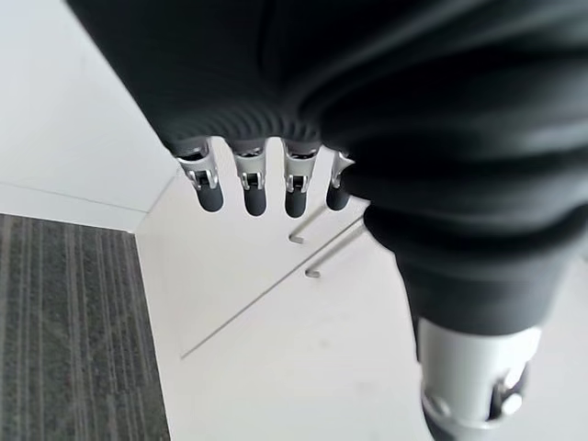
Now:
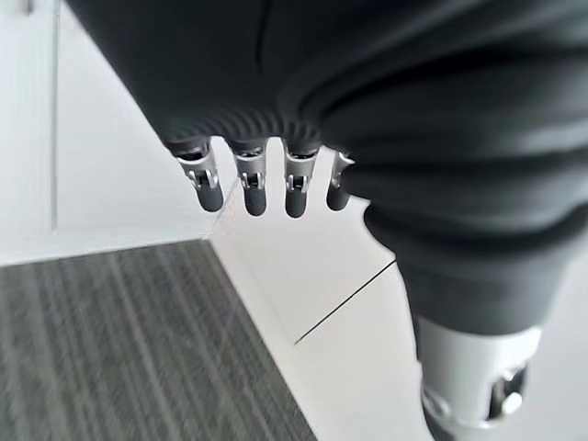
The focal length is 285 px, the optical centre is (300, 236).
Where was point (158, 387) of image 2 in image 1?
[1, 370]
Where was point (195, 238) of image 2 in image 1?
[119, 229]
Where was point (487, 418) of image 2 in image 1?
on the gripper
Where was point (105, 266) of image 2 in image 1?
out of view
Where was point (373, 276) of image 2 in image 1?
[272, 291]
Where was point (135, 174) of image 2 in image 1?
[57, 140]
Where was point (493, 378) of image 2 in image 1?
on the gripper
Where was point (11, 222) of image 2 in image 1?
out of view
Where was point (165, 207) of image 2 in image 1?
[90, 187]
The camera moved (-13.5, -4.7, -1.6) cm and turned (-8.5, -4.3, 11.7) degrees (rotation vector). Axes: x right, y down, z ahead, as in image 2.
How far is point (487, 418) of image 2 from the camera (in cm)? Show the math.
Match in image 1: it moves with the camera, so can't triangulate
Estimated depth ~ 7.3 cm
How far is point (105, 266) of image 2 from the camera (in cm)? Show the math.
Match in image 1: out of view, so can't triangulate
Estimated depth ~ 62.9 cm
